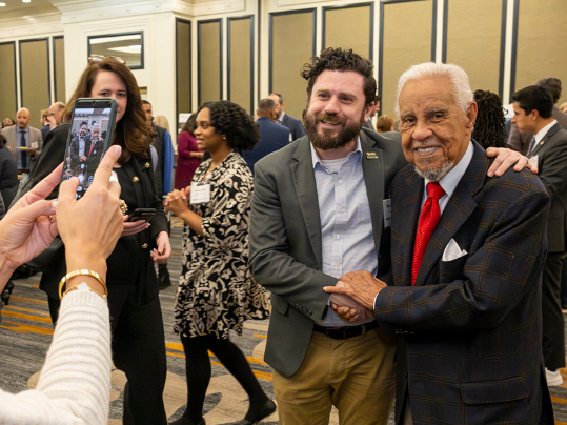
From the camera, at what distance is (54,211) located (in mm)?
1134

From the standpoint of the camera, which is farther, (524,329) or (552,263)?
(552,263)

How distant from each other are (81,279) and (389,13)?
11.4 meters

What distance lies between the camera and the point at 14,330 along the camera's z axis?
4.57 metres

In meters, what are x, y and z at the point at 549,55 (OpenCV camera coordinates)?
(4.21, -2.49, 10.60)

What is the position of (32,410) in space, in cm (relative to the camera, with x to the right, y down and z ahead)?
(-25, 20, 60)

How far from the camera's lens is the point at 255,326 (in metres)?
4.87

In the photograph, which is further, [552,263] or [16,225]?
[552,263]

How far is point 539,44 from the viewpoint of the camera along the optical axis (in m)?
10.6

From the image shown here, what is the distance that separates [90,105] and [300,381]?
3.57 feet

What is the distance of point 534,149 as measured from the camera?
4.19 meters

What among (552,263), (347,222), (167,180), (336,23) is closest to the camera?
(347,222)

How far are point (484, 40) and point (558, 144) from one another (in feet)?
24.7

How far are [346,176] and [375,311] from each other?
1.78ft

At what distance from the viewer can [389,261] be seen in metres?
2.05

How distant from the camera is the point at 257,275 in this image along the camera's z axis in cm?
208

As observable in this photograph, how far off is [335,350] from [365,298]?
0.29 metres

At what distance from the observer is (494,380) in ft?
5.43

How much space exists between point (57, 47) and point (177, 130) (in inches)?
154

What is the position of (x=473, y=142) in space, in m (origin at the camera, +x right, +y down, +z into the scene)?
(0.54, -0.20, 1.87)

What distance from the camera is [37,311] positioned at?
5.14m

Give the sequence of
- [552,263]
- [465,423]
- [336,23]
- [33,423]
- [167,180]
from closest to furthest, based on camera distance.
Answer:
[33,423]
[465,423]
[552,263]
[167,180]
[336,23]

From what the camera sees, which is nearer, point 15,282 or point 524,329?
point 524,329
